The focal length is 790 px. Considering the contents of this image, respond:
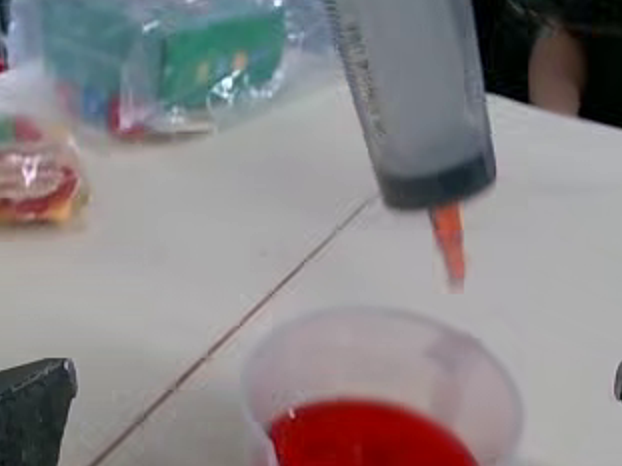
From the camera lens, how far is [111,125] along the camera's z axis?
0.60 metres

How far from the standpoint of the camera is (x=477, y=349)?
0.924ft

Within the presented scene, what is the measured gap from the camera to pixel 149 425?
36.6cm

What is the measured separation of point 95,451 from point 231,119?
1.206 feet

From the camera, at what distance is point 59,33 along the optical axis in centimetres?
62.5

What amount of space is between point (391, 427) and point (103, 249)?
25.8 cm

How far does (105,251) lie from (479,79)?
310mm

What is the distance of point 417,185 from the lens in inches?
10.22

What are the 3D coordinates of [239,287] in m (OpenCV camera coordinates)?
(-0.043, 0.033, 0.470)

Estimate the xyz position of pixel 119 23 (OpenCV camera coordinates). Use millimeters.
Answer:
(-142, -155, 601)

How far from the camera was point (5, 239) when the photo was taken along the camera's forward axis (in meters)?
0.49

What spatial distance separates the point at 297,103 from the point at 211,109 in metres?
0.09

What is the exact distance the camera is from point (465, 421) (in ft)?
0.94

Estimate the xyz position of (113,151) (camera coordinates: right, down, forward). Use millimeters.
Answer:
(-149, -61, 600)

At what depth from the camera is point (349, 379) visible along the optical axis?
0.990 ft

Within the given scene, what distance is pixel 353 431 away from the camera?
297 millimetres
